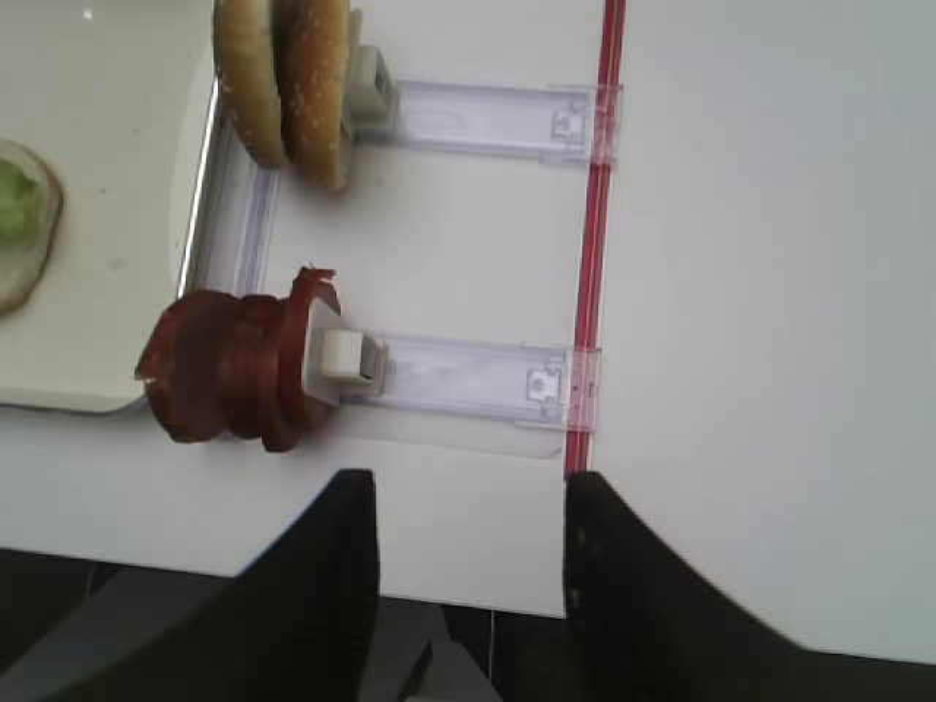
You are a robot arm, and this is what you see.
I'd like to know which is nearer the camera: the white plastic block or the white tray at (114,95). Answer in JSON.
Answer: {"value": "white plastic block"}
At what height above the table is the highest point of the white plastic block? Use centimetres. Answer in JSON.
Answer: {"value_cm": 4.4}
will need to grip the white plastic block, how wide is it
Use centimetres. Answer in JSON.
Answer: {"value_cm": 1.7}
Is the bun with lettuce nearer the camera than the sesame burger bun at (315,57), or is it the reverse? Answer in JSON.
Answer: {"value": "sesame burger bun"}
